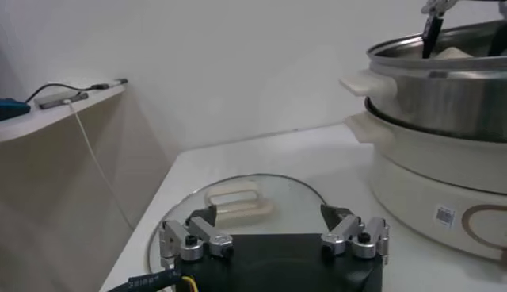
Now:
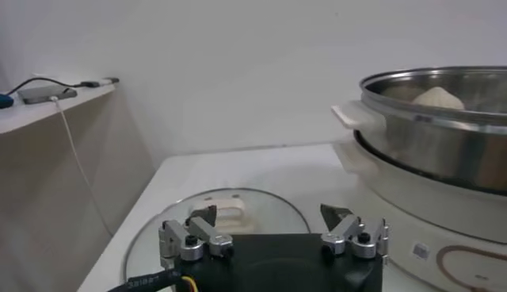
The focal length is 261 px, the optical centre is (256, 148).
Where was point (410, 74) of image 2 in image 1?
[421, 39]
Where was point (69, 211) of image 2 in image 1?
[94, 212]
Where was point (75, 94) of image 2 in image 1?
[87, 96]
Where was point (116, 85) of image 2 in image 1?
[125, 85]
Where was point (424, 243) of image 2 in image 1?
[447, 206]
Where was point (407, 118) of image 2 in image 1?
[420, 77]
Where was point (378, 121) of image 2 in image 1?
[388, 84]
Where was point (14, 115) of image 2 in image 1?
[31, 119]
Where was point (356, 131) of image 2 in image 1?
[367, 101]
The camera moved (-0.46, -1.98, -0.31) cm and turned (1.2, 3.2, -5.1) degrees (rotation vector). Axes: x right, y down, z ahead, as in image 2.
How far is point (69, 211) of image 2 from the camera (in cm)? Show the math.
In image 1: (94, 212)
Lens distortion: small
Without the rotation = (94, 212) rotated by (-1.2, -3.2, 5.1) degrees = (67, 204)
Disparity in y = 204 − 211 = -7 px, too small to triangulate
Estimated depth ≈ 79.7 cm
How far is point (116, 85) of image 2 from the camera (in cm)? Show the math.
In image 1: (125, 85)
Lens distortion: small
Without the rotation = (125, 85) rotated by (-1.2, -3.2, 5.1) degrees = (113, 77)
Disparity in y = 77 − 85 = -8 px, too small to triangulate
Estimated depth ≈ 65.6 cm
